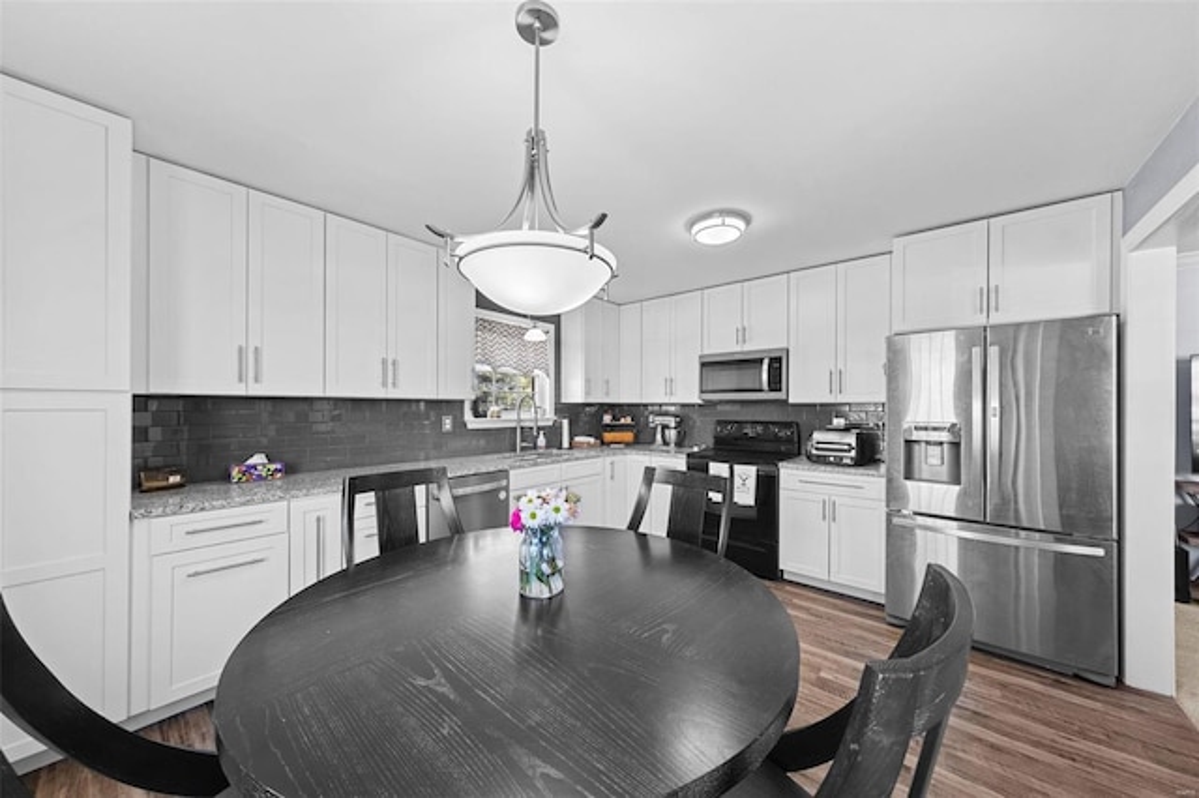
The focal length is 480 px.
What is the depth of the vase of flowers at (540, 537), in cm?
136.0
